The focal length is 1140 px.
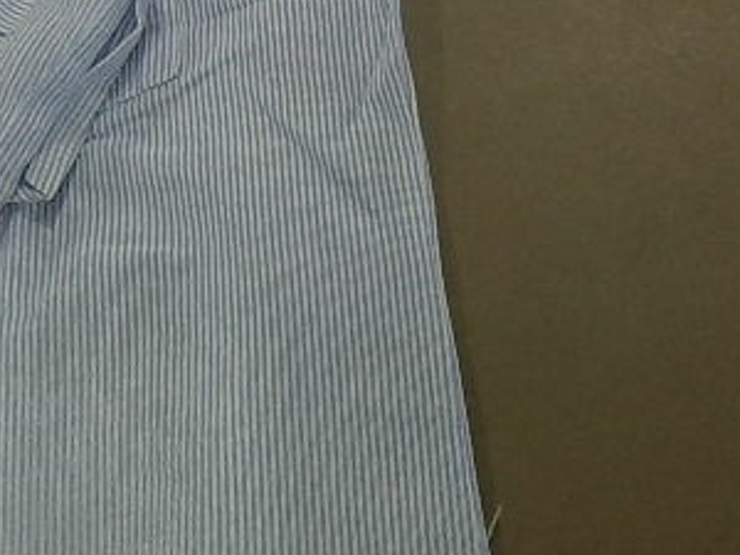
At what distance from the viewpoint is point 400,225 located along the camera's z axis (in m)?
0.372

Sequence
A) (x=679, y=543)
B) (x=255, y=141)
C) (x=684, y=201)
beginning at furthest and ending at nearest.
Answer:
1. (x=255, y=141)
2. (x=684, y=201)
3. (x=679, y=543)

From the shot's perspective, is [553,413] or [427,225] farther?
[427,225]

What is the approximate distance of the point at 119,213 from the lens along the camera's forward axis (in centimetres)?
39.0

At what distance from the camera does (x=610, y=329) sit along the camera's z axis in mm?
351

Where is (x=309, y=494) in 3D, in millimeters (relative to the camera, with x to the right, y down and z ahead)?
(-18, 66, 345)

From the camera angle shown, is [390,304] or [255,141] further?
[255,141]

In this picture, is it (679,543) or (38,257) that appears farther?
(38,257)

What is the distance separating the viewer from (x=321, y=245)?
1.217 feet

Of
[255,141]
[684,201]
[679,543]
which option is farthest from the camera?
[255,141]

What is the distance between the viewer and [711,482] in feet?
1.088

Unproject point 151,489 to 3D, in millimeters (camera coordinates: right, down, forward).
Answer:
(-68, 66, 353)

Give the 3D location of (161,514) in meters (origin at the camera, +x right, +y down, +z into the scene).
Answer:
(-0.064, 0.073, 0.349)

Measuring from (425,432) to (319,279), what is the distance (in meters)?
0.061

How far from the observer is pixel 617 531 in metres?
0.331

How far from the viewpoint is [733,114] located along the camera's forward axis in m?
0.370

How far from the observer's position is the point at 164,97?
15.82 inches

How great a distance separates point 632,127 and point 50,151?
0.646ft

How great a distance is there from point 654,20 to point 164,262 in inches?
7.19

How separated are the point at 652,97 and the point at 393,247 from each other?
98mm

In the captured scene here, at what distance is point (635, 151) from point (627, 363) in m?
0.071

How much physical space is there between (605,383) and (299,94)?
0.141m

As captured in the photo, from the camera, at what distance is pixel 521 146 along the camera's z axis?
14.81 inches
